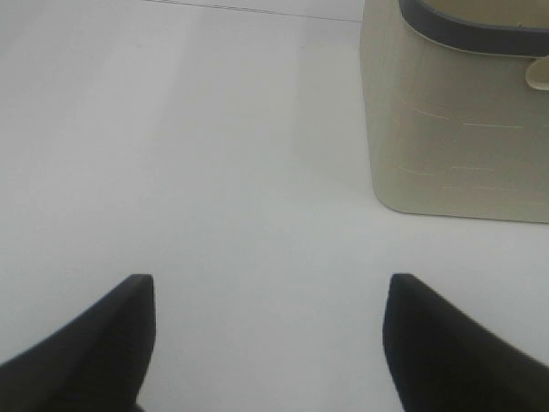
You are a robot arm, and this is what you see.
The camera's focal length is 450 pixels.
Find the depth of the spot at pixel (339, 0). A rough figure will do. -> About 28 inches
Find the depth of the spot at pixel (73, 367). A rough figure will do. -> About 3 inches
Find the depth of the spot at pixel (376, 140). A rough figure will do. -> About 17 inches
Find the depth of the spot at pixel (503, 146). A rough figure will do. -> About 14 inches
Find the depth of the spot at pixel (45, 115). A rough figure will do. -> About 20 inches
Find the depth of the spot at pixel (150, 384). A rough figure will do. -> About 13 inches
